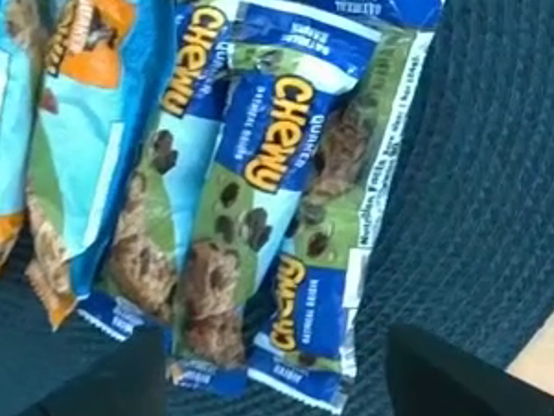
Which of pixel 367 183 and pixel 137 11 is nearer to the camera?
pixel 137 11

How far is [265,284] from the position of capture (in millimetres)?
204

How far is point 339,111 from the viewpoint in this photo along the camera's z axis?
18.5 centimetres

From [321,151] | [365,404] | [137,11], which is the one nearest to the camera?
[137,11]

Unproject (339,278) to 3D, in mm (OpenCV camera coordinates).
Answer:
(19, 23, 191)

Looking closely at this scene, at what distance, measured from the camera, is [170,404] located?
229 millimetres

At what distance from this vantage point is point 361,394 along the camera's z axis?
219 mm

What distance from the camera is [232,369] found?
0.21 metres

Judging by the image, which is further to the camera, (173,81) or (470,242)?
(470,242)

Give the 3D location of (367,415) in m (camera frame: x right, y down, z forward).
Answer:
(0.033, 0.077, 0.220)

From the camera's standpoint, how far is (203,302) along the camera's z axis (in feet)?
0.63

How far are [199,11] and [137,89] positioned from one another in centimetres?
3.0

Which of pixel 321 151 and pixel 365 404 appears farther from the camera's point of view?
pixel 365 404

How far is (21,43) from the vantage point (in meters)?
0.17

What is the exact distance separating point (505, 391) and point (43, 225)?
0.16 m

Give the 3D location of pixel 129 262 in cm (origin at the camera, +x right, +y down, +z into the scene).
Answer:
(-5.0, 1.8, 19.9)

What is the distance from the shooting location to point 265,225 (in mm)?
185

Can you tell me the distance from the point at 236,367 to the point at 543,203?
11.5 cm

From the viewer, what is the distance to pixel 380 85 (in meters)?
0.18

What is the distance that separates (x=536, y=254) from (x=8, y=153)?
0.569 feet

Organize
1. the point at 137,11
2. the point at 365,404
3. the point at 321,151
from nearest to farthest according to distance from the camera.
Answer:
the point at 137,11, the point at 321,151, the point at 365,404

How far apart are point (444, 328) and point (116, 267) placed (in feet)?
0.38

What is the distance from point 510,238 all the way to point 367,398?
0.248ft
